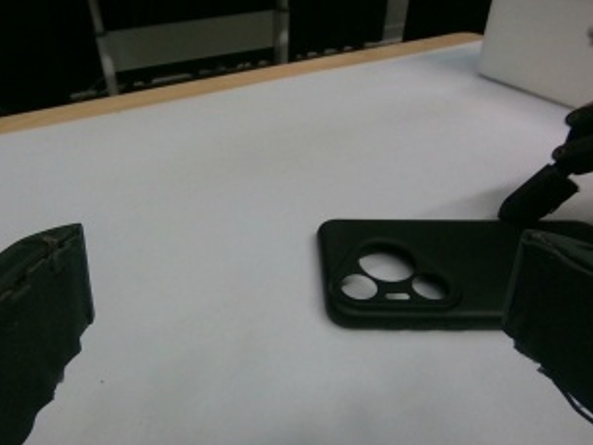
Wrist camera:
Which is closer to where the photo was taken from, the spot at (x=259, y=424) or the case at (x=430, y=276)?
the spot at (x=259, y=424)
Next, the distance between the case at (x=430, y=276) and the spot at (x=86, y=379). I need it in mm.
approx 172 mm
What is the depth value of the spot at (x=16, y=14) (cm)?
Somewhere near 135.3 cm.
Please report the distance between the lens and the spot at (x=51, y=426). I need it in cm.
15.8 cm from the camera.
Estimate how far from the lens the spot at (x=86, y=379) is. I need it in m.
0.175 m from the camera.
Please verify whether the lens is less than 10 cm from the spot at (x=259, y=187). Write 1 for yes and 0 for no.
0
